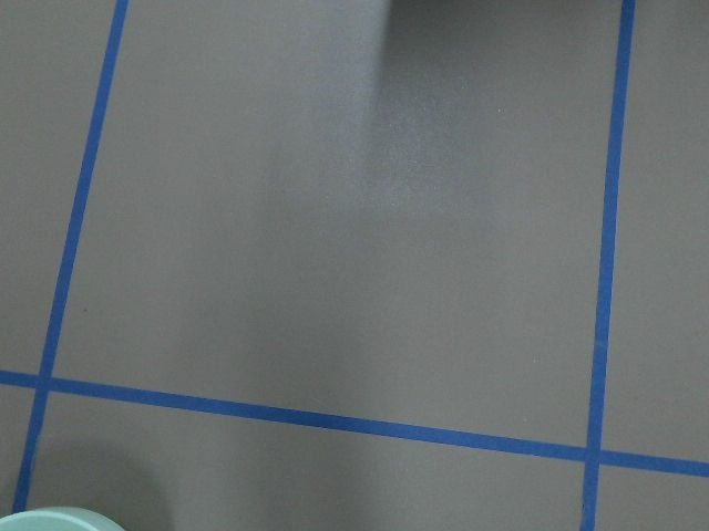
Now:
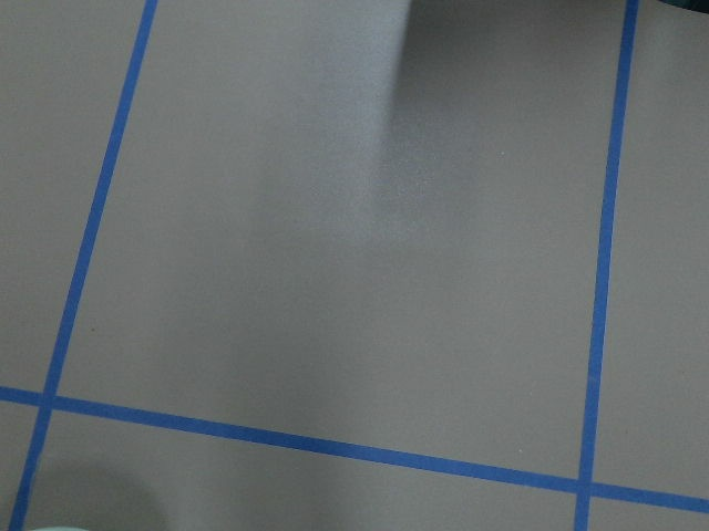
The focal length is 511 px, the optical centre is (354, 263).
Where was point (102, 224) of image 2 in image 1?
[90, 202]
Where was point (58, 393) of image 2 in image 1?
[53, 375]
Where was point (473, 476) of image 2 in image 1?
[478, 446]
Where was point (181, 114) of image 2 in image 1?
[165, 86]
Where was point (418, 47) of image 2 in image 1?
[409, 5]
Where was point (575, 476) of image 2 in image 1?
[583, 444]
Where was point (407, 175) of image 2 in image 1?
[401, 140]
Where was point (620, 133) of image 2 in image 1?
[625, 87]
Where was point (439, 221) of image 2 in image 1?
[436, 187]
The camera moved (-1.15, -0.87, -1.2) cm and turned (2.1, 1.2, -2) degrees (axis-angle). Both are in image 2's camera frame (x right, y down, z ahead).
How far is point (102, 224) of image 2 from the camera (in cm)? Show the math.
Same point in image 1: (90, 202)
Lens distortion: small
Corrected for the turn = (90, 202) rotated by (-2.1, -1.2, 2) degrees = (79, 211)
Shift in x = 79 - 102 = -23 px
Pixels from centre = 79 - 354 = -275 px
Depth = (focal length * move right - pixels from centre * move ahead) / shift = (511 * (-1.15) - (-275) * (-1.2)) / (-23) = (-587.65 - 330) / (-23) = -917.65 / (-23) = 39.9 cm
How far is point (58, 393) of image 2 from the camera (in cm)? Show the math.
Same point in image 1: (53, 375)
Lens distortion: small
Corrected for the turn = (53, 375) rotated by (-2.1, -1.2, 2) degrees = (32, 385)
Shift in x = 32 - 58 = -26 px
Pixels from centre = 32 - 354 = -322 px
Depth = (focal length * move right - pixels from centre * move ahead) / shift = (511 * (-1.15) - (-322) * (-1.2)) / (-26) = (-587.65 - 386.4) / (-26) = -974.05 / (-26) = 37.5 cm
